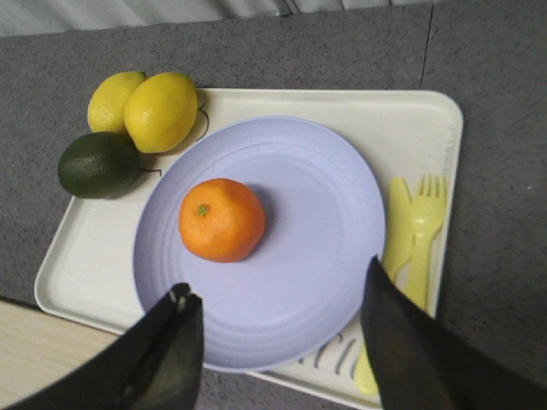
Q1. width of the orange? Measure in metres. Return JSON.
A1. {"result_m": 0.070}

